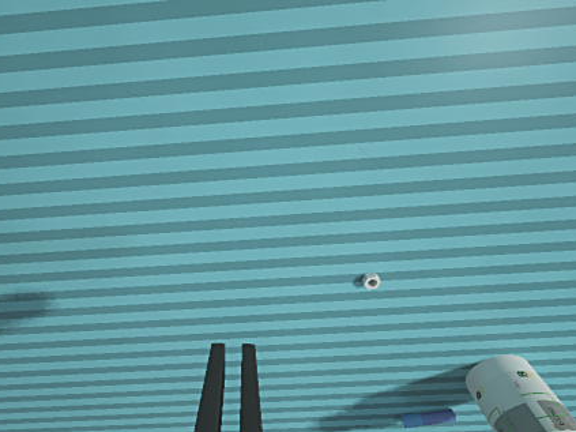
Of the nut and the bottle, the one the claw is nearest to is the nut.
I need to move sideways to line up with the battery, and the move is 163 mm right.
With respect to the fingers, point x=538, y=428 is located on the right.
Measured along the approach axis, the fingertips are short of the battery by 92 mm.
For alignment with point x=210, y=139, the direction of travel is left.
